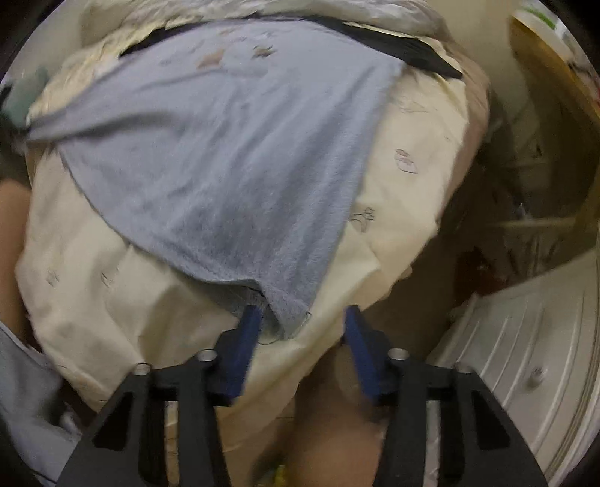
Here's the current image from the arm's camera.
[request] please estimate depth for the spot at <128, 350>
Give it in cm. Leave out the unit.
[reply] 10.3
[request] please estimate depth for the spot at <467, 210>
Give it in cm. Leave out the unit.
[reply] 76.8
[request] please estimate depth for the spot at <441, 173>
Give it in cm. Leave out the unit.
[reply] 19.7
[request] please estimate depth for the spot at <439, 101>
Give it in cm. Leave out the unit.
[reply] 25.4
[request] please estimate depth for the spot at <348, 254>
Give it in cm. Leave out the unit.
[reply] 15.4
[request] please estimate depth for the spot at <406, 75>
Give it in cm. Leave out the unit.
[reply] 28.0
